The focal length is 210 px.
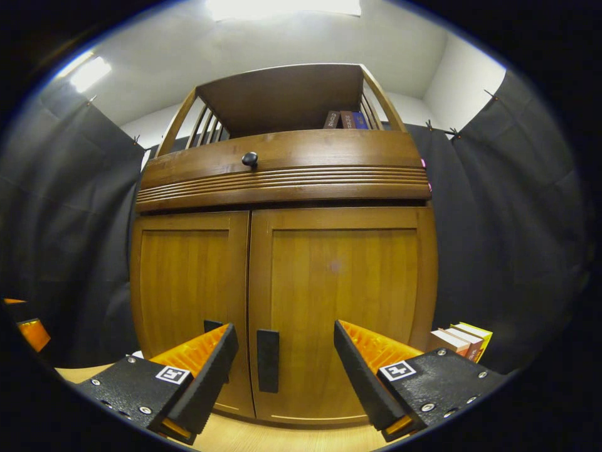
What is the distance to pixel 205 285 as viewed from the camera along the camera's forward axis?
0.972 ft

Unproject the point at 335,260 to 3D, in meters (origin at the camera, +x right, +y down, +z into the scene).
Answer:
(0.050, 0.055, 0.279)

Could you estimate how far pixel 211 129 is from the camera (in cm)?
69.6

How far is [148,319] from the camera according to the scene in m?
0.287

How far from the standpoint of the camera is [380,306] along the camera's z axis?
9.99 inches

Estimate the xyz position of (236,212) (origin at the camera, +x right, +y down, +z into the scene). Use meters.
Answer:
(-0.105, -0.026, 0.315)

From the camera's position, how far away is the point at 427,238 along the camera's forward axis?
0.260 metres

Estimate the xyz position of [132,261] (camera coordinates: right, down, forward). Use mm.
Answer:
(-364, 86, 315)

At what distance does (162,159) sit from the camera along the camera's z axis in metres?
0.367

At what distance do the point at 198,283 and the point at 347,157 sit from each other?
34.9 cm

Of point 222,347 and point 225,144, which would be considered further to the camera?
point 225,144

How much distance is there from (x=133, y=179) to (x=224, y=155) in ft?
3.651

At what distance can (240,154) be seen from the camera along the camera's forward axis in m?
0.339

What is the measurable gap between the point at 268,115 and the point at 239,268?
2.475ft

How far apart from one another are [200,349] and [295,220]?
9.19 inches

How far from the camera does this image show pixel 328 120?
1.942 feet

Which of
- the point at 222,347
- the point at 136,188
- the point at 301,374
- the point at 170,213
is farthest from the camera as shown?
the point at 136,188

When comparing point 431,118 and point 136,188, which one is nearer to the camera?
point 136,188

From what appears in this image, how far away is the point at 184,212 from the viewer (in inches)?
13.01

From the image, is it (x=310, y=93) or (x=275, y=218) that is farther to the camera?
(x=310, y=93)

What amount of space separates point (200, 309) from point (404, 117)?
2244mm

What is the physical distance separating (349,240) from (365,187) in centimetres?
9.5

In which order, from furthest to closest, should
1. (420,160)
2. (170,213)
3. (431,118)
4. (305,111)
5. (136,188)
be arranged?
(431,118) > (136,188) > (305,111) > (170,213) > (420,160)
